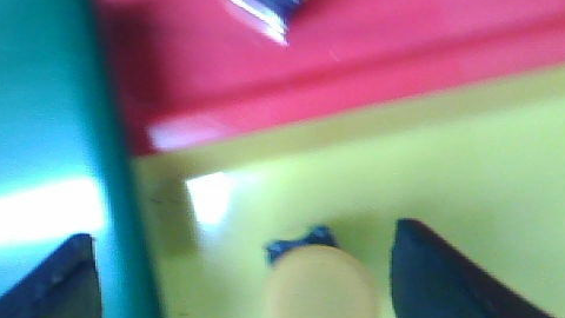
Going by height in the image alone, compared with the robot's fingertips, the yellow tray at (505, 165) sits higher.
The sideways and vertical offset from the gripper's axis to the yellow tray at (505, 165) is 11.6cm right and 4.3cm down.
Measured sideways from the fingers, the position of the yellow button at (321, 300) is 2.4cm right.
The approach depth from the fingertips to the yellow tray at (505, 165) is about 14.0cm.
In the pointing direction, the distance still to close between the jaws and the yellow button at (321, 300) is 5.8cm.
